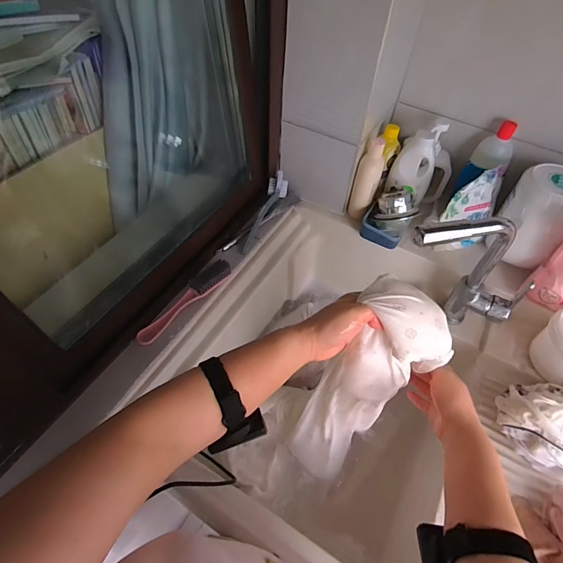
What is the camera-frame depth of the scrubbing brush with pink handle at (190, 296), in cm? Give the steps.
Edge pixels: (141, 345), (227, 261)
Real size parallel to the image plane ≈ 20.8 cm
Size in the image = √((227 - 141)² + (345 - 261)²) = 120 px
Focal length ≈ 360 px
Distance from the camera = focal length · real size / size in the image = 360 · 20.8 / 120 = 62.4 cm
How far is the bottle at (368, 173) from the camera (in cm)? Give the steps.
Edge pixels: (380, 136), (354, 219)
Real size parallel to the image plane ≈ 16.9 cm
Size in the image = √((380 - 354)² + (219 - 136)²) = 87 px
Distance from the camera = focal length · real size / size in the image = 360 · 16.9 / 87 = 69.9 cm
